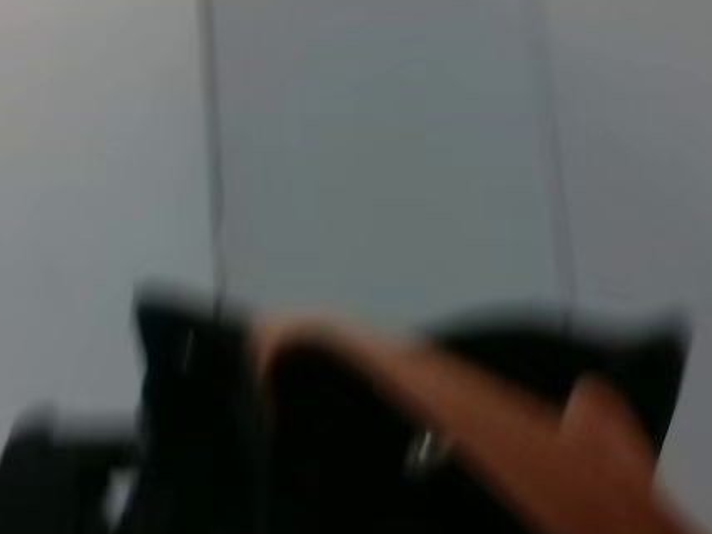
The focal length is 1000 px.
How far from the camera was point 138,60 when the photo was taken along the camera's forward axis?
0.885m

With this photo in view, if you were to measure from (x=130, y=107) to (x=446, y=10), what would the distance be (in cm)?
32.0

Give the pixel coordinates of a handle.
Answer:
(519, 468)

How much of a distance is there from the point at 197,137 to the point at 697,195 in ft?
1.560

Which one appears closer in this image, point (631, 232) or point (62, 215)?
point (631, 232)

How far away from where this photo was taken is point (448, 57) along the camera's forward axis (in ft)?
2.225

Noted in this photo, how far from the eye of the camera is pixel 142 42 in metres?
0.889

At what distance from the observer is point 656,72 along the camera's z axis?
1.849ft

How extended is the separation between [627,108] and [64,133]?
48.7cm

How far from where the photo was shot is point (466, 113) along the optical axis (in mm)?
665

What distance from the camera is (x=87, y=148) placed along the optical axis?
854 mm

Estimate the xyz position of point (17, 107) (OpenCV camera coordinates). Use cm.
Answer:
(-28.4, -13.4, 84.8)

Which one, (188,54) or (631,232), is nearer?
(631,232)

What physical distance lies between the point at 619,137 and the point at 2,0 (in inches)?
21.97

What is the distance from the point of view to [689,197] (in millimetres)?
544

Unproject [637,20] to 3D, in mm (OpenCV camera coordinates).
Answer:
(157, -137, 575)

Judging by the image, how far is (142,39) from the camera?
2.920 feet
